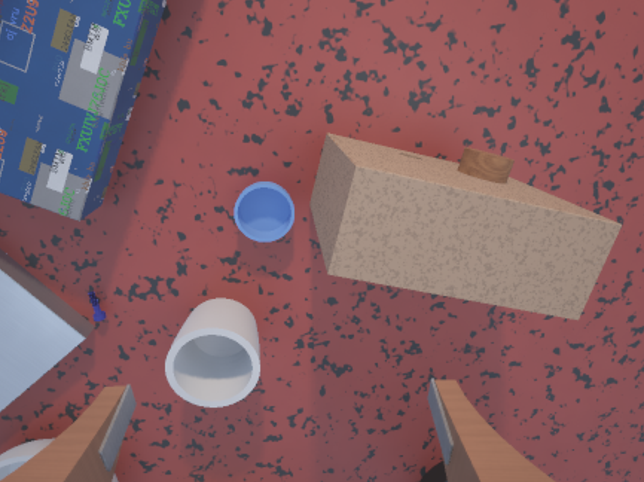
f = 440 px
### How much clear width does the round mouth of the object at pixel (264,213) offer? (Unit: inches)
1.3

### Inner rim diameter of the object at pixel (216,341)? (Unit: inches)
1.8

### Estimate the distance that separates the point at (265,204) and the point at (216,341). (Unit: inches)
4.1

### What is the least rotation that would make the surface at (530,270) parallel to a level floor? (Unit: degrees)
0

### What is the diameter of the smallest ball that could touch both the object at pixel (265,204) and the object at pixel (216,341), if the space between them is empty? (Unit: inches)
1.9

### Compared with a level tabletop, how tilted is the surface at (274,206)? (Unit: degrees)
0

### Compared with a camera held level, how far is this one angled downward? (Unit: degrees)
69

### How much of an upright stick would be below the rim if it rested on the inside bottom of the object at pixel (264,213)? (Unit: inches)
0.5

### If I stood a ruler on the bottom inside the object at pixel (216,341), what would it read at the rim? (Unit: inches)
1.6

